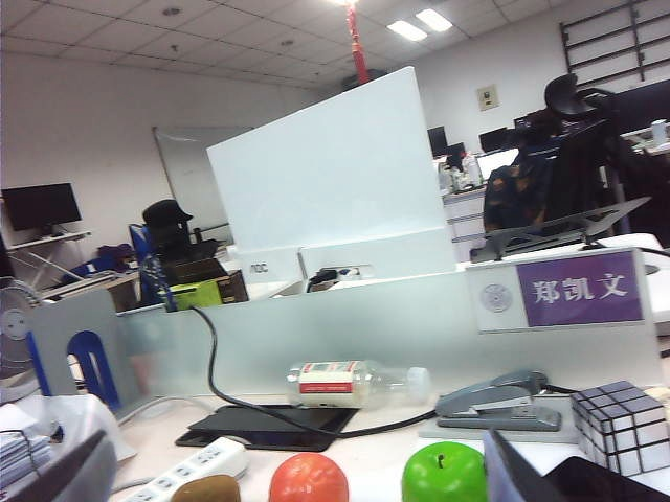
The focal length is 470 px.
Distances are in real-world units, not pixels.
Distance, the point at [75, 393] to the point at [494, 61]? No need to be exact.
=> About 6.3m.
Distance, the point at [87, 312] to the point at [544, 336]? No need to be exact.
=> About 0.8m.
Distance, the point at [34, 55] to the point at [30, 235]? No need to be exact.
=> About 1.5m.
Let me know the depth of the point at [30, 235]. No need to be exact.
=> About 3.6m.
How much distance separates the camera from the point at [34, 55]? No need to be exact.
=> About 3.9m.
camera to the point at [544, 336] distance pls
No need to be exact.
=> About 0.6m.
